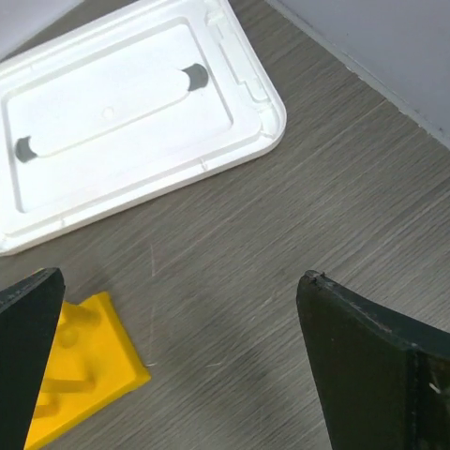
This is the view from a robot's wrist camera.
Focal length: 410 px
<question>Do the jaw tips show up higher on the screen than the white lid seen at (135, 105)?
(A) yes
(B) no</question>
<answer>B</answer>
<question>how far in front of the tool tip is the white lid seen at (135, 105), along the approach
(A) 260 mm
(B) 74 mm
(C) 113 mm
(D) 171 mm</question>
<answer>A</answer>
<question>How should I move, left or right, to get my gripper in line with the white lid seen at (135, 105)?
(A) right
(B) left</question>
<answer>B</answer>
